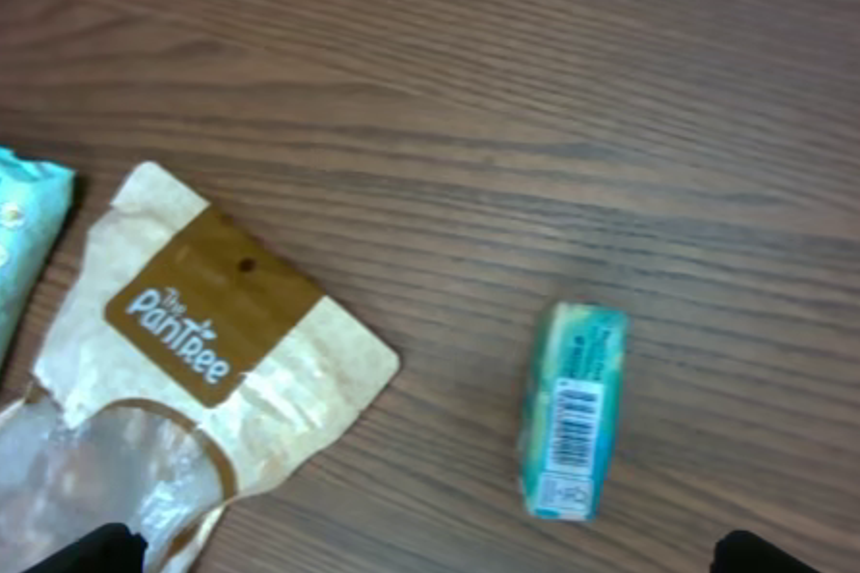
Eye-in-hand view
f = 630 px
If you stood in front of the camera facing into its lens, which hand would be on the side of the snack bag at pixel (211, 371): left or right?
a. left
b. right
b.

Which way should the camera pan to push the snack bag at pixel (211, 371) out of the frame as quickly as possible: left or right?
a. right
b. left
a.

